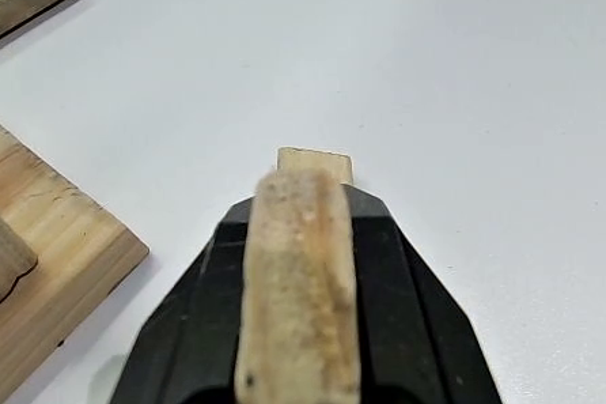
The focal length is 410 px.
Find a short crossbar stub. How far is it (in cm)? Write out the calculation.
Pixel: (296, 294)
Opposite edges: (241, 315), (358, 315)
Size in pixels = 358 - 241 = 117 px
Actual size: about 1.7 cm
Distance from the camera = focal length * actual size / size in pixels = 410 * 1.7 / 117 = 6.0 cm
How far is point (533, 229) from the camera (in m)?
0.181
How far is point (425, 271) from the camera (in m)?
0.067
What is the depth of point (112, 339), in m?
0.166
